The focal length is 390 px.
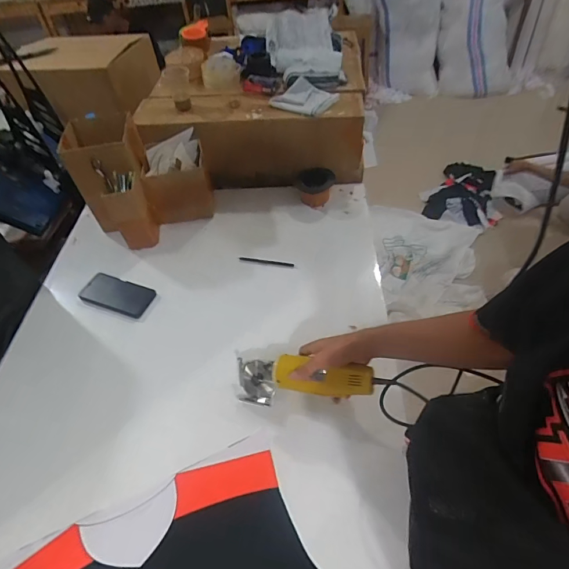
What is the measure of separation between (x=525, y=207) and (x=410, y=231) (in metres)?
0.609

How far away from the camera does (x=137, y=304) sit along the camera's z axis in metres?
0.861

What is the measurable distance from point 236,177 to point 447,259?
1229 mm

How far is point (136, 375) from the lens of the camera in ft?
2.470

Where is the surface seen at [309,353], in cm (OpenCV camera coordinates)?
(4.5, 12.2, 69.2)

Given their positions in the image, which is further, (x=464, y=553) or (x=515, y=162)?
(x=515, y=162)

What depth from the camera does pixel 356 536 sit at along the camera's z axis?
0.578 meters

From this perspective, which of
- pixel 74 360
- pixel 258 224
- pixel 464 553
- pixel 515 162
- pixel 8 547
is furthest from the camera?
pixel 515 162

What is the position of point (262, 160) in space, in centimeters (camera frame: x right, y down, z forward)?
(-5.9, -33.8, 106.5)

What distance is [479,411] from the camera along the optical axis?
0.360 meters

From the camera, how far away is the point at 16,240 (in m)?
1.155

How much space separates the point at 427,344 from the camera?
0.585m

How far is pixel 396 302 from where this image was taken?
1.744 m

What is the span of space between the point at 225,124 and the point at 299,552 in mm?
922

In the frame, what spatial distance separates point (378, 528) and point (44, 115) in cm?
128.6

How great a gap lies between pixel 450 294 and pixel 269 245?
116.2cm

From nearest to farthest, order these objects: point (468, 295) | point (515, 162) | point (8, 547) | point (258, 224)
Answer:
point (8, 547)
point (258, 224)
point (468, 295)
point (515, 162)

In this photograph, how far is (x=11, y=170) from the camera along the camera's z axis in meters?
1.143

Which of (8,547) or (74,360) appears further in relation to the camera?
(74,360)

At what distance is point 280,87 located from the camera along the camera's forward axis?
109.3 centimetres

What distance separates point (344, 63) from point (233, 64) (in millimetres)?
326

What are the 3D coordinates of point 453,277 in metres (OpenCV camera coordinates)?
(0.808, -0.032, 1.867)

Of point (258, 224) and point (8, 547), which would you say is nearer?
point (8, 547)
